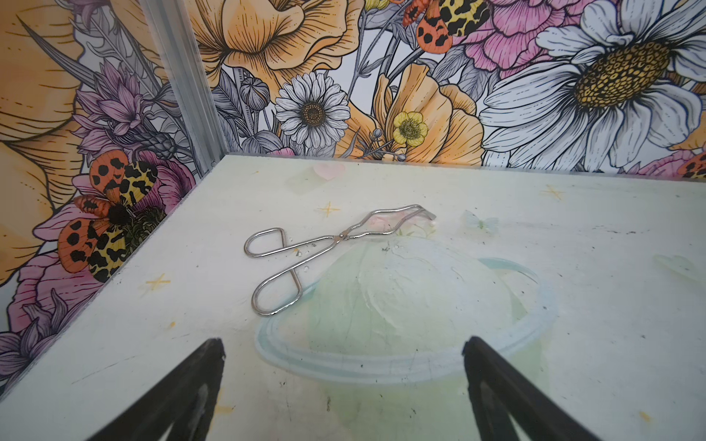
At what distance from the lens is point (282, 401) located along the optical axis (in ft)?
0.572

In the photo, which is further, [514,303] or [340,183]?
[340,183]

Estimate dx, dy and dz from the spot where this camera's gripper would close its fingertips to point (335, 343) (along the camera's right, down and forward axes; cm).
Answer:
(-0.7, 5.0, 11.0)

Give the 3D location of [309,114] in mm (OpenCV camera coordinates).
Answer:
(-60, -159, 429)

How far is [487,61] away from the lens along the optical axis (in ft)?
1.167

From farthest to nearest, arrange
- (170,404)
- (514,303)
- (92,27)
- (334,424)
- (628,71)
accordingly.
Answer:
1. (628,71)
2. (92,27)
3. (514,303)
4. (334,424)
5. (170,404)

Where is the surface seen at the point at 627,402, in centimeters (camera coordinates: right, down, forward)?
(20.0, 12.6, 17.6)

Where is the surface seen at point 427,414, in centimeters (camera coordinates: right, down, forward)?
(5.7, 13.0, 17.0)

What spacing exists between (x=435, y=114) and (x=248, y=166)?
0.317 meters

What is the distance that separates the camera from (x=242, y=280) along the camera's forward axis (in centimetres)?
24.8

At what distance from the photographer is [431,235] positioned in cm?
29.6

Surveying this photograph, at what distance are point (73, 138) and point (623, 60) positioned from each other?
0.680 m

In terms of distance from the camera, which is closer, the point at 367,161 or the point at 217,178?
the point at 217,178

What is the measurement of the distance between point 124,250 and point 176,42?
0.925ft

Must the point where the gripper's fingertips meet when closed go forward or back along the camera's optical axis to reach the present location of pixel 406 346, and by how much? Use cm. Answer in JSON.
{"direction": "forward", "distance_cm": 10.8}

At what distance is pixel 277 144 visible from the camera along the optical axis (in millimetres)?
469

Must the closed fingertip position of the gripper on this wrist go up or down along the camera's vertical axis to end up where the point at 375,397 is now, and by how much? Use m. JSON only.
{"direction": "down", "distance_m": 0.073}

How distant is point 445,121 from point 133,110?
451 millimetres

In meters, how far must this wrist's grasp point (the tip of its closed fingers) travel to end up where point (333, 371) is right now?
0.114

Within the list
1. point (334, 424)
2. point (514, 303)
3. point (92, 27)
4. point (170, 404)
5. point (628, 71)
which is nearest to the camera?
point (170, 404)

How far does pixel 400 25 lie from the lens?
342 mm

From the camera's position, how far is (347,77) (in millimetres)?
388

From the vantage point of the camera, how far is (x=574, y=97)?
37.1 cm

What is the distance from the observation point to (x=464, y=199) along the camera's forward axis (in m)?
0.349

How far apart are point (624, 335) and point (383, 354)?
207 mm

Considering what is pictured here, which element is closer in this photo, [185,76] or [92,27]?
[92,27]

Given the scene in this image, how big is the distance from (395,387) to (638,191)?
459 mm
